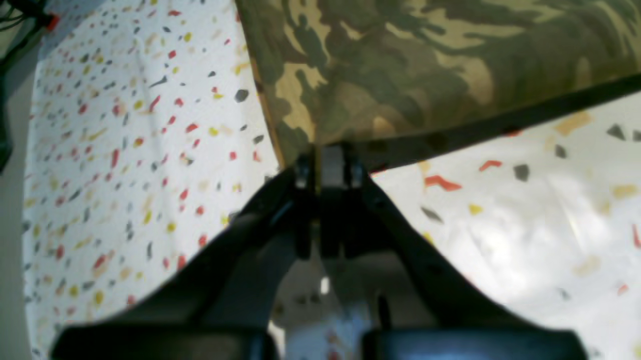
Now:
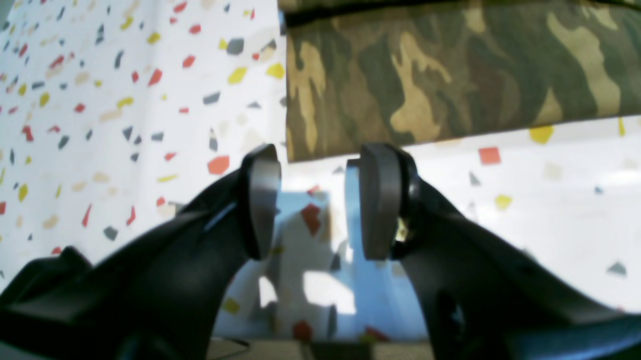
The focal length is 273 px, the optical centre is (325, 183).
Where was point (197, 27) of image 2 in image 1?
[200, 210]
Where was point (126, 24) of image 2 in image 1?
[145, 219]
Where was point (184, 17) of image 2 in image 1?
[188, 203]
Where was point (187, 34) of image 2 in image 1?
[194, 219]
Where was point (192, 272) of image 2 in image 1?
on the gripper
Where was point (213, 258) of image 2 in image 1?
on the gripper
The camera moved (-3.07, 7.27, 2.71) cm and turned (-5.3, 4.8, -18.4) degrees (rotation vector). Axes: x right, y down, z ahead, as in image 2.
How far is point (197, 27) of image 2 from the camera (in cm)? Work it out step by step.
Match in image 1: (200, 210)
Lens distortion: small
With the camera's turn undone = (200, 210) rotated by (5.3, -4.8, 18.4) degrees = (173, 139)
Parallax in y = 139 - 27 = 112 px
Pixels from centre = 139 - 183 = -44 px
Depth = (focal length * move down - pixels from centre * move ahead) / parallax = (273 * 7.27 - (-44) * 2.71) / 112 = (1984.71 - (-119.24)) / 112 = 2103.95 / 112 = 18.8 cm
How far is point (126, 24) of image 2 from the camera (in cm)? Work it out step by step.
Match in image 1: (145, 219)
Lens distortion: small
With the camera's turn undone = (145, 219) rotated by (5.3, -4.8, 18.4) degrees = (112, 129)
Parallax in y = 129 - 24 = 105 px
Pixels from centre = 129 - 183 = -54 px
Depth = (focal length * move down - pixels from centre * move ahead) / parallax = (273 * 7.27 - (-54) * 2.71) / 105 = (1984.71 - (-146.34)) / 105 = 2131.05 / 105 = 20.3 cm
